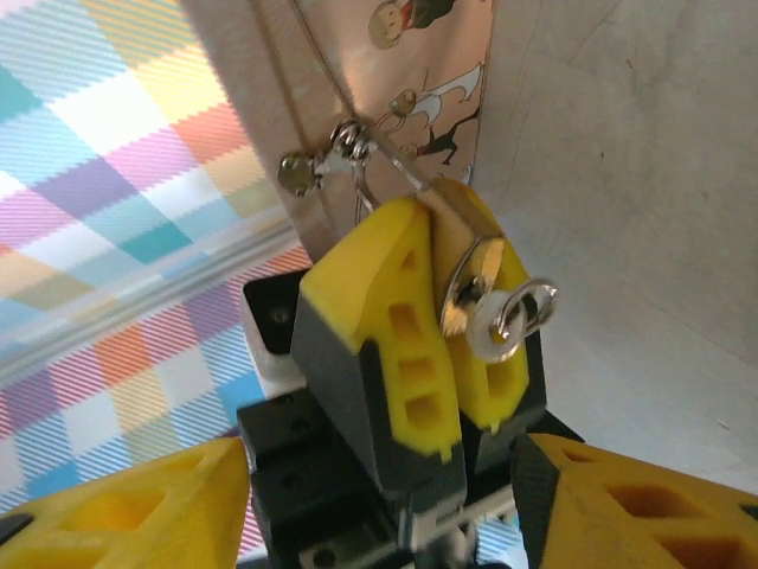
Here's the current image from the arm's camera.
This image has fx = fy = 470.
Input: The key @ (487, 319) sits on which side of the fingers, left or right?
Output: right
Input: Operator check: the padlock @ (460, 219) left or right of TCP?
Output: right
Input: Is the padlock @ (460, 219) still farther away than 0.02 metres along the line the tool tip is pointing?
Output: yes
